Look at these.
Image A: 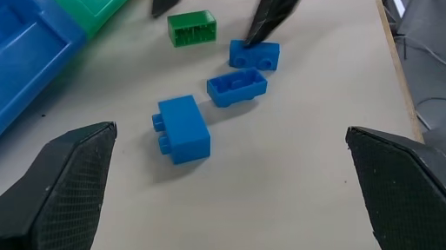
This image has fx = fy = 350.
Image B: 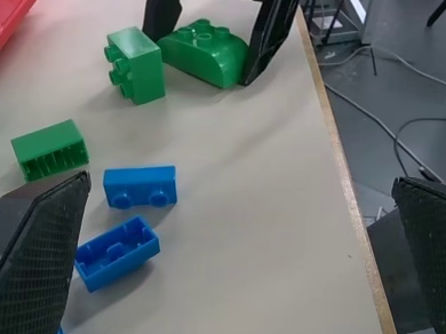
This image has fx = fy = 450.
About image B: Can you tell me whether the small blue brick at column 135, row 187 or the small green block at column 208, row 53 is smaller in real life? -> the small blue brick
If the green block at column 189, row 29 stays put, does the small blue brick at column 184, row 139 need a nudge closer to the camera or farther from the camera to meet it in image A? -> farther
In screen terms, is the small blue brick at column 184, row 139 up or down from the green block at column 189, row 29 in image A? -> down
